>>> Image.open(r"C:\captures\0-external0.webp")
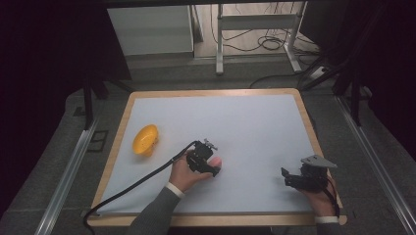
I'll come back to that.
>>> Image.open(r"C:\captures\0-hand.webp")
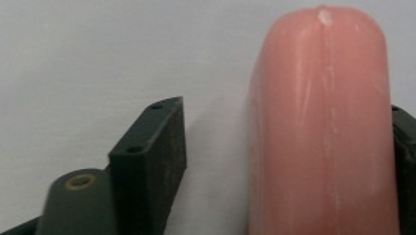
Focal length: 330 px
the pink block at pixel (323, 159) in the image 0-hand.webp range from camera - 2.6 in.
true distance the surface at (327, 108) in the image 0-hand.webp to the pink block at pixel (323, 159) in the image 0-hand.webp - 0.4 in.
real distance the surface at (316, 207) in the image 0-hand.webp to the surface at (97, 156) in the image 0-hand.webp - 3.3 in.
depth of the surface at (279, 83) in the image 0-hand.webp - 2.9 in.
